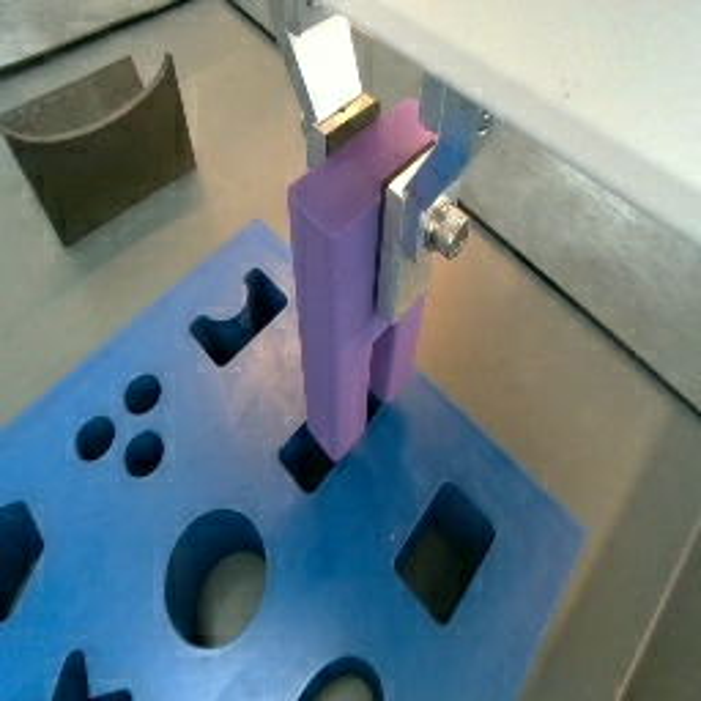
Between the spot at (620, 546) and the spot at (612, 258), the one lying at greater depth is the spot at (612, 258).
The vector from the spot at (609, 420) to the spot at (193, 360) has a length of 256mm.
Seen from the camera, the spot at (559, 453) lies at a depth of 262mm.
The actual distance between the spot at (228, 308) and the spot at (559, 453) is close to 210mm.
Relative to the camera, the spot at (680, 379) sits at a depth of 277mm.
